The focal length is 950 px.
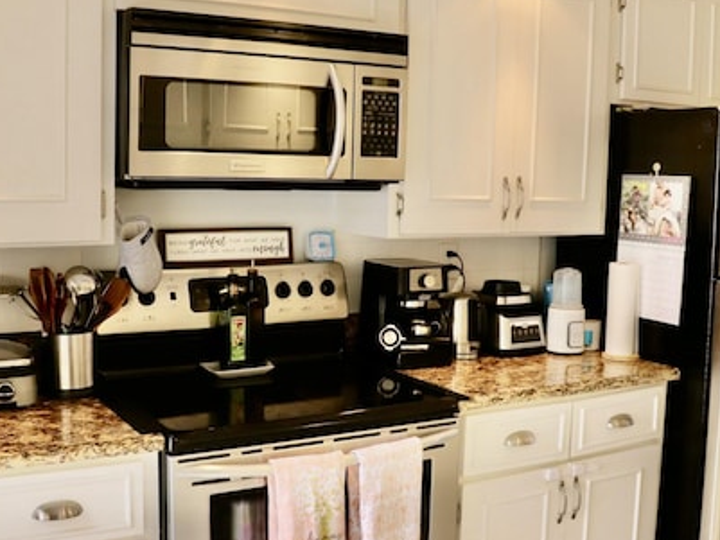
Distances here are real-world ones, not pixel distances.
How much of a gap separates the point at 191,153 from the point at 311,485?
90 cm

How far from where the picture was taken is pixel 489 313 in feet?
10.5

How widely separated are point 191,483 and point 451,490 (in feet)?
2.55

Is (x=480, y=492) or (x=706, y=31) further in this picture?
(x=706, y=31)

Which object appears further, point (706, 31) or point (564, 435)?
point (706, 31)

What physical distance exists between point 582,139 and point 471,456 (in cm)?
119

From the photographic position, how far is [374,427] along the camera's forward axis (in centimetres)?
242

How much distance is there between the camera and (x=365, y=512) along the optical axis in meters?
2.35

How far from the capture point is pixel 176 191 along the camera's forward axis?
279cm

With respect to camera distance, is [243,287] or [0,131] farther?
[243,287]

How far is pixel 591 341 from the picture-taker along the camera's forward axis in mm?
3347

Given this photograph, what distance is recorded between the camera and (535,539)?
281 cm

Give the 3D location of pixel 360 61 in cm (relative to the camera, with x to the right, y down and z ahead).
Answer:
(0, -58, 265)

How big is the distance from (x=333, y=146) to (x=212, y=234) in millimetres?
483

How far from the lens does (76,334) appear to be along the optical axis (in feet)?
8.05

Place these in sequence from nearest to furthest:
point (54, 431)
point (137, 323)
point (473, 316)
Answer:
point (54, 431) < point (137, 323) < point (473, 316)

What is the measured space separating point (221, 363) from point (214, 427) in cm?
57

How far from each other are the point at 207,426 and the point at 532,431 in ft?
3.35

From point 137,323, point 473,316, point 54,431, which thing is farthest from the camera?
point 473,316

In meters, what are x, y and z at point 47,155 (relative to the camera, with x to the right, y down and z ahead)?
(-0.77, -0.28, 2.29)

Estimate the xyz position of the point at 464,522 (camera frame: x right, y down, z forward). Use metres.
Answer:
(0.29, 0.71, 2.65)

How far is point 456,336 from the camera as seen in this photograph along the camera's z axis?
311 cm

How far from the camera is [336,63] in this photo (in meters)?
2.62
